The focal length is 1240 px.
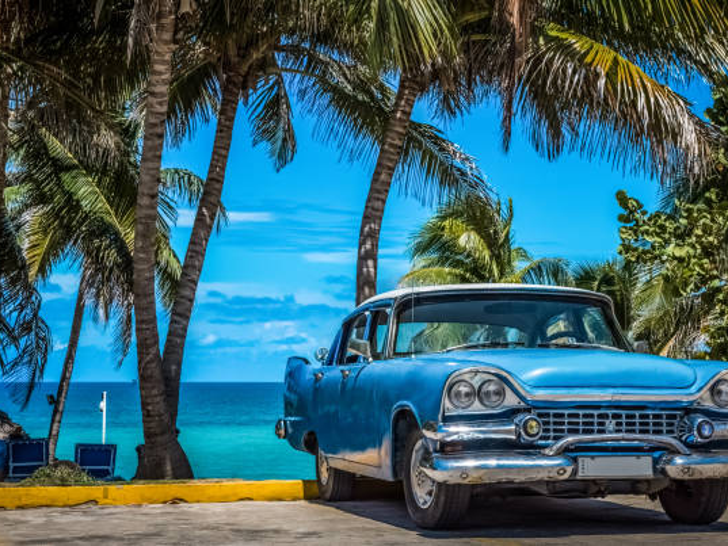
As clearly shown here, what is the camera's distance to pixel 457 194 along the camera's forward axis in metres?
20.1

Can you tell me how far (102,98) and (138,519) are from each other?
10033 millimetres

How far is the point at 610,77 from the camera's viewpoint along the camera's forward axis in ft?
48.1

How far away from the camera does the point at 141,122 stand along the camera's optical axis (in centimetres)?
2168

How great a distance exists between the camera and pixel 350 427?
29.5ft

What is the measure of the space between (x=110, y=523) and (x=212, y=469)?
59.7 meters

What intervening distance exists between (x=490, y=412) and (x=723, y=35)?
9291 millimetres

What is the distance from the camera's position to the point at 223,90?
17019 millimetres

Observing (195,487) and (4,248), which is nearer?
(195,487)

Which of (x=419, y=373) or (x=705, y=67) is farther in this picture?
(x=705, y=67)

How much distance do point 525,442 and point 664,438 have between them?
86 centimetres

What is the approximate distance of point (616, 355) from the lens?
7.82 m

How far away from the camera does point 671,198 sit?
88.6 ft

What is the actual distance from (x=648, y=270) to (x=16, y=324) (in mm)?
12333

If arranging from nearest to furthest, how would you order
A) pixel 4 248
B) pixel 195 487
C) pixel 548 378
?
pixel 548 378
pixel 195 487
pixel 4 248

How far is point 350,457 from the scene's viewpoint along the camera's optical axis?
901cm

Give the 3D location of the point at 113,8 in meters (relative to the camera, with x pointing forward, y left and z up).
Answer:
(15.95, 3.23, 3.40)

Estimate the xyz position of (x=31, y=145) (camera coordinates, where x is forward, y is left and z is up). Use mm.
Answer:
(22667, 6073, 2330)

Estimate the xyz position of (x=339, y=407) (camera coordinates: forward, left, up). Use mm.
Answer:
(9338, 184, -1013)

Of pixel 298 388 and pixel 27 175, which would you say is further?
pixel 27 175

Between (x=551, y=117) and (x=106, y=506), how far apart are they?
9.16 m

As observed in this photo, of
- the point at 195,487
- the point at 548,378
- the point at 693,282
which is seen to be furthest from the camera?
the point at 693,282

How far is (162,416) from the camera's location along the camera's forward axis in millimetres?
14327
